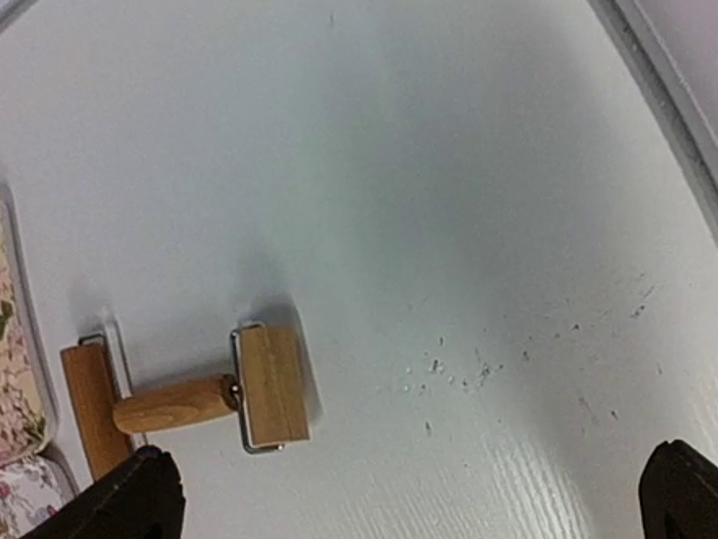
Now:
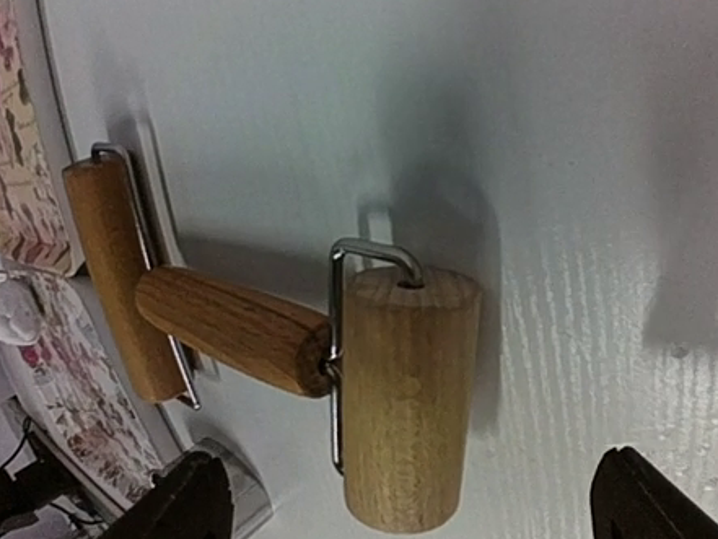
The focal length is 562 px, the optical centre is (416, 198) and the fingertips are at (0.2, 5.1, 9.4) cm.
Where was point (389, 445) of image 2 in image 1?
[268, 389]
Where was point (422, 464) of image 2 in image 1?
[283, 397]
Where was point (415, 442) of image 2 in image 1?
[279, 385]
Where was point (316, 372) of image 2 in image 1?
[229, 393]
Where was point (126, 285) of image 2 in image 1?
[101, 415]
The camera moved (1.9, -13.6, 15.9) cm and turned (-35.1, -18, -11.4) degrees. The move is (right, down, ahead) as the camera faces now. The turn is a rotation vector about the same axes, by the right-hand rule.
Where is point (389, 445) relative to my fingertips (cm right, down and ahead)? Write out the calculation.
In image 1: (268, 389)
Lens distortion: large, but it mostly cancels out here
Without the rotation = (268, 389) rotated by (35.1, 18, 11.4) degrees = (454, 18)
Shift in y = 18 - 445 = -427 px
Pixels from centre = 18 - 198 = -180 px
Depth = (focal length * move down - pixels from centre * move ahead) / shift = (562 * (-13.6) - (-180) * 15.9) / (-427) = (-7643.2 - (-2862)) / (-427) = -4781.2 / (-427) = 11.2 cm
Right of the camera ~ -0.6 cm
Down from the camera ~ 5.3 cm
Offset = (right, down, depth) - fingertips = (-0.6, 5.3, 11.2) - (0.2, 5.1, 9.4) = (-0.8, 0.2, 1.8) cm
Would the fingertips close on that exact spot? no
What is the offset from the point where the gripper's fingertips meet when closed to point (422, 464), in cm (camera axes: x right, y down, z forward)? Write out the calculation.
In image 1: (283, 397)
Lens distortion: large, but it mostly cancels out here
Without the rotation = (283, 397) rotated by (35.1, 18, 11.4) degrees = (467, 28)
Shift in y = 28 - 464 = -436 px
Pixels from centre = 28 - 198 = -170 px
Depth = (focal length * move down - pixels from centre * move ahead) / shift = (562 * (-13.6) - (-170) * 15.9) / (-436) = (-7643.2 - (-2703)) / (-436) = -4940.2 / (-436) = 11.3 cm
Right of the camera ~ 0.1 cm
Down from the camera ~ 5.8 cm
Offset = (right, down, depth) - fingertips = (0.1, 5.8, 11.3) - (0.2, 5.1, 9.4) = (-0.1, 0.7, 1.9) cm
Would the fingertips close on that exact spot? maybe
